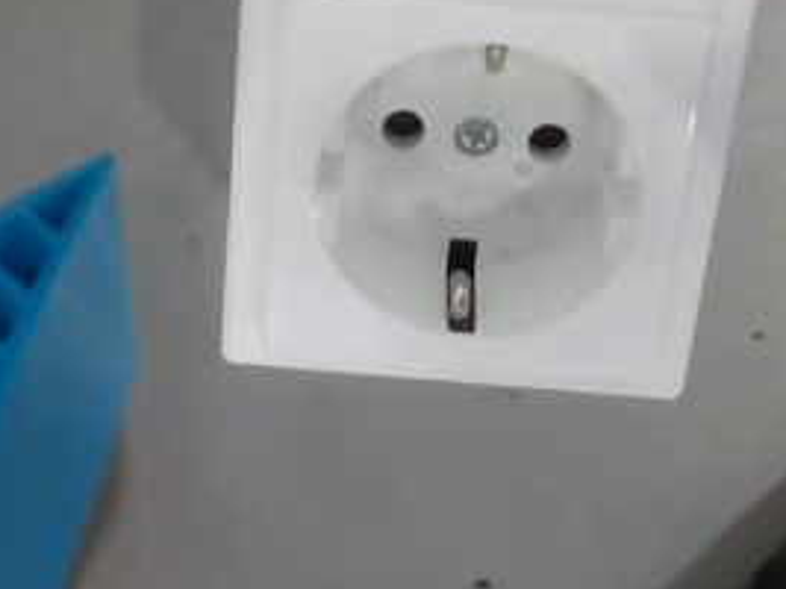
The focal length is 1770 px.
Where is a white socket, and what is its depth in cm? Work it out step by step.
Pixel: (498, 25)
Opposite edges: (235, 85), (728, 129)
Size in the image = sqrt((728 - 235)^2 + (129 - 85)^2) = 495 px
Physical size: about 6.0 cm
Depth = focal length * physical size / size in the image = 1770 * 6.0 / 495 = 21.5 cm
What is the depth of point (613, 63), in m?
0.21
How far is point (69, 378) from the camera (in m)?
0.13
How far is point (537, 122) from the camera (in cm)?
23.0
